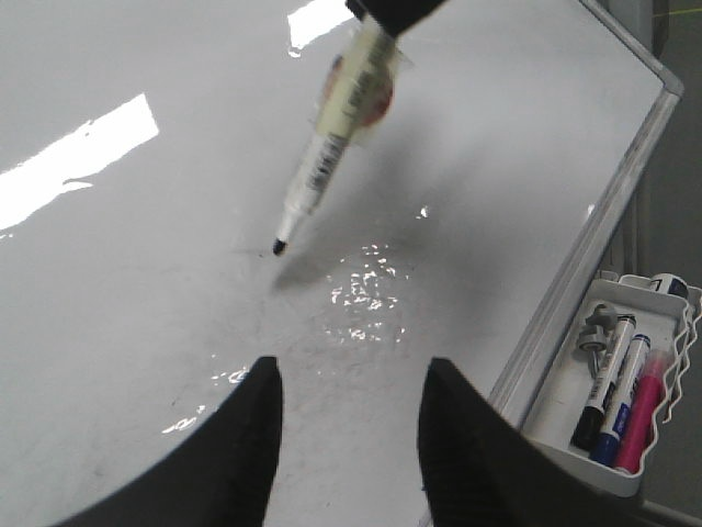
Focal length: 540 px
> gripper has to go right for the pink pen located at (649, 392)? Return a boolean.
true
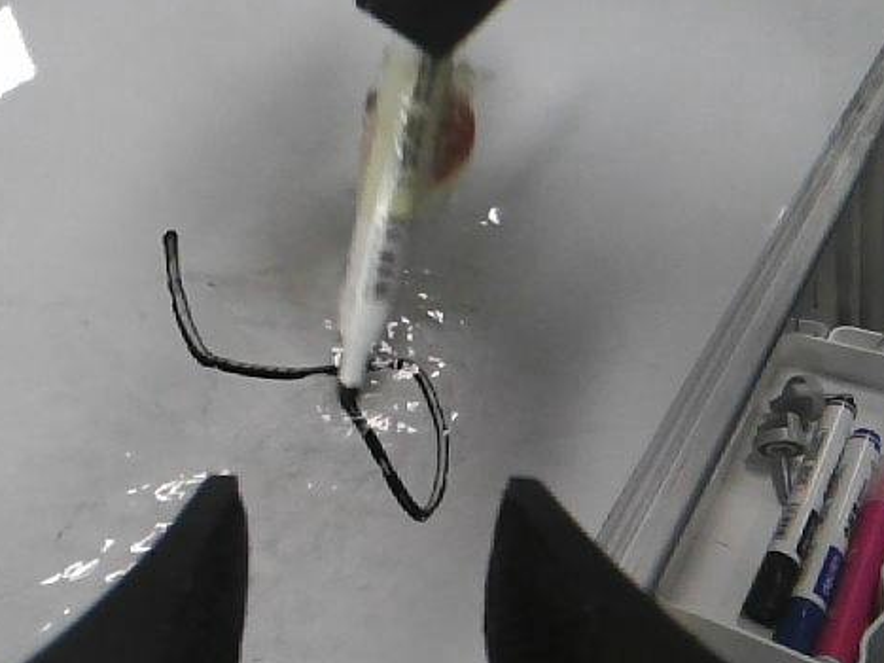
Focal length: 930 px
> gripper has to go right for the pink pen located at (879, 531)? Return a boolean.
true
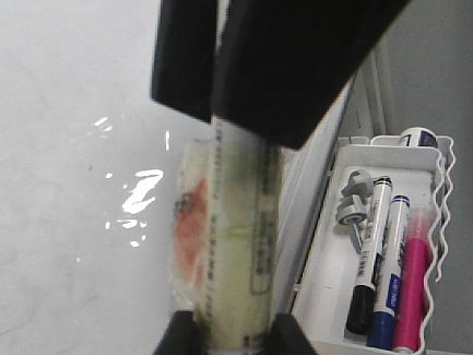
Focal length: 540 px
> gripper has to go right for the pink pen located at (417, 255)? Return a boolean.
true
